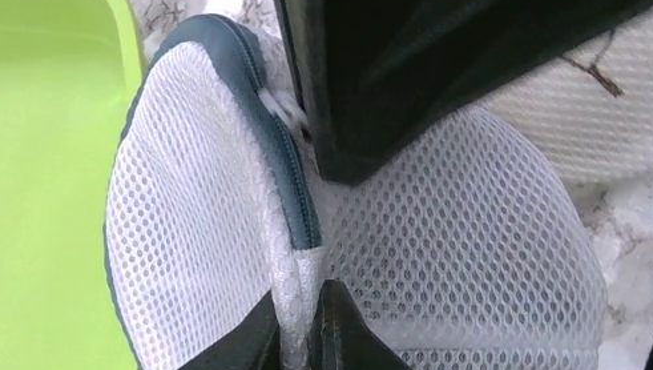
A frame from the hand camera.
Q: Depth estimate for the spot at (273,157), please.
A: about 12.0 cm
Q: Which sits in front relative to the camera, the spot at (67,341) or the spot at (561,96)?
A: the spot at (561,96)
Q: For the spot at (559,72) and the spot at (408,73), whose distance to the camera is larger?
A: the spot at (559,72)
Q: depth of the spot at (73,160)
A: about 34.9 cm
